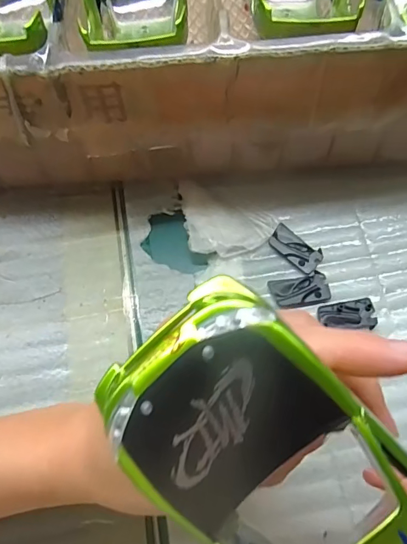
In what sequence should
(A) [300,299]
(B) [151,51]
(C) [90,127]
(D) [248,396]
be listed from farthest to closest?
(A) [300,299]
(C) [90,127]
(B) [151,51]
(D) [248,396]

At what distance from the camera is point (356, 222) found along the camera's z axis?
272 millimetres

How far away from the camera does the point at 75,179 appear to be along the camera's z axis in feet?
0.898

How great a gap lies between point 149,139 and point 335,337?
164 millimetres

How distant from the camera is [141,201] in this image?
28.3cm

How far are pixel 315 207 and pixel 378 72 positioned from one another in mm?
91

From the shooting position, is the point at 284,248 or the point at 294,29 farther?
the point at 284,248

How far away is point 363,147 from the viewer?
0.261 metres

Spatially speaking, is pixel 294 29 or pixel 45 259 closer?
pixel 294 29

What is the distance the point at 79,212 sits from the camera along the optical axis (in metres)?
0.280

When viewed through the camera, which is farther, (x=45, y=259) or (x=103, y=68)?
(x=45, y=259)

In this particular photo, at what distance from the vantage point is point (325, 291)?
253 mm

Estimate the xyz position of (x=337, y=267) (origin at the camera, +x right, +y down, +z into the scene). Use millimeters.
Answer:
(80, -3, 259)

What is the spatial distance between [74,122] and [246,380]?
0.564 feet

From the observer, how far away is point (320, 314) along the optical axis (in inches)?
9.82

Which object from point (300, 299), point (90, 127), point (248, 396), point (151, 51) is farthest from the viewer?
point (300, 299)

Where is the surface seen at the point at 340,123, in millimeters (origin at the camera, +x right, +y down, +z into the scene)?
(76, -82, 239)

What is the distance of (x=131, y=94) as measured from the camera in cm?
20.9

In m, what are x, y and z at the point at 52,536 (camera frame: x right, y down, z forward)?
(-0.074, 0.129, 0.210)

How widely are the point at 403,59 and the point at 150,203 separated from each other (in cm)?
16.0

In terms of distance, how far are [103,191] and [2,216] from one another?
0.066 meters

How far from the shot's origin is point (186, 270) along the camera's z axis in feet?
0.866
